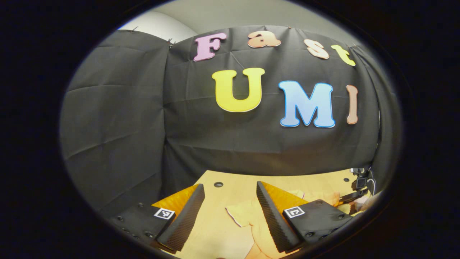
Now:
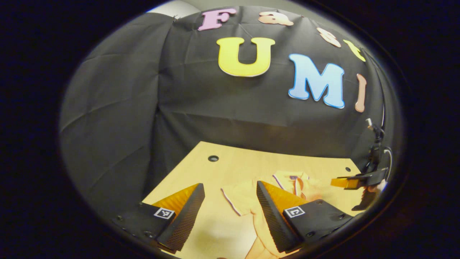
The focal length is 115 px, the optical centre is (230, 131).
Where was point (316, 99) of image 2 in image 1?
[306, 124]
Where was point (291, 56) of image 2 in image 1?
[280, 84]
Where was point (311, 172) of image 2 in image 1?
[307, 189]
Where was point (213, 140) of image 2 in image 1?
[218, 169]
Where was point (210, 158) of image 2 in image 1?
[215, 184]
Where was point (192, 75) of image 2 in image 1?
[194, 111]
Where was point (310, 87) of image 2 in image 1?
[300, 114]
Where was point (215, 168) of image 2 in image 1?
[220, 192]
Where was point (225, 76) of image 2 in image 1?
[223, 112]
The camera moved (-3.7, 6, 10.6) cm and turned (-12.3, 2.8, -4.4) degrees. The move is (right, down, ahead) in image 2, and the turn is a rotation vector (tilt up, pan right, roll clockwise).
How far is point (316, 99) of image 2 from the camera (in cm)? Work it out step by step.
In image 1: (306, 124)
Lens distortion: too large to triangulate
Estimated depth ≈ 50.3 cm
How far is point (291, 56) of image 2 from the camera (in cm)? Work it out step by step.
In image 1: (280, 84)
Lens distortion: too large to triangulate
Estimated depth ≈ 46.7 cm
